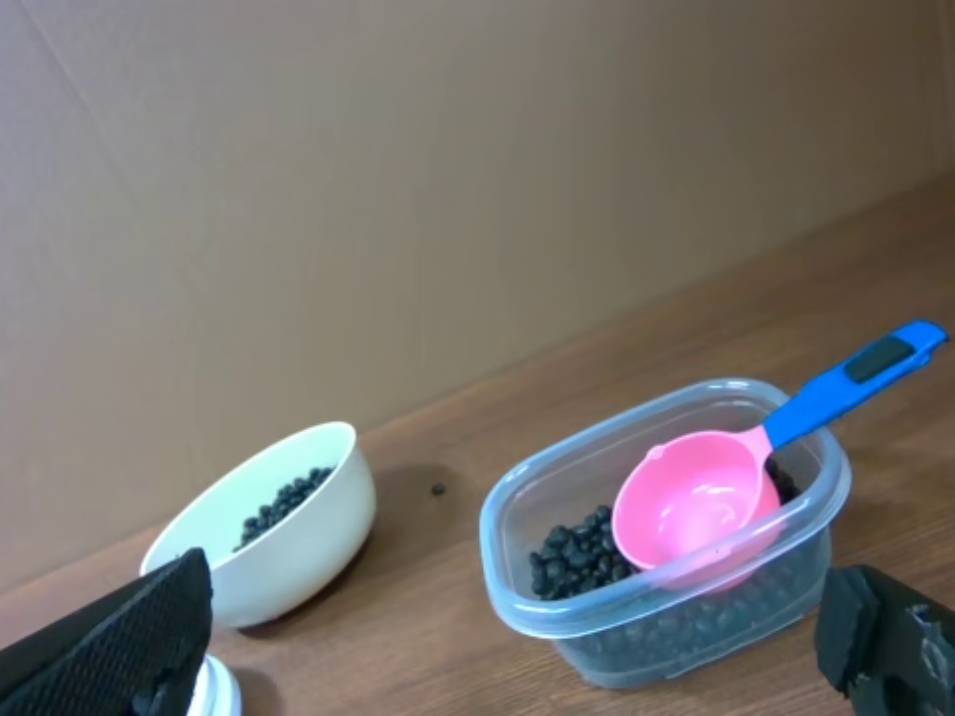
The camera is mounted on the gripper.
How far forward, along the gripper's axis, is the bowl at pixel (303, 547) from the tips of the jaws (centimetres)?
24
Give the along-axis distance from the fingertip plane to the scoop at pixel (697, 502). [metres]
0.17
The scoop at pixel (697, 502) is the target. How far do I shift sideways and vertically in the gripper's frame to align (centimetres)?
8 right, 11 down
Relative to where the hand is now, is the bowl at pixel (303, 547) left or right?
left
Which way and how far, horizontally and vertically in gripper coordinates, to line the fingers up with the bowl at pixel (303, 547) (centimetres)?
14 left, 20 down
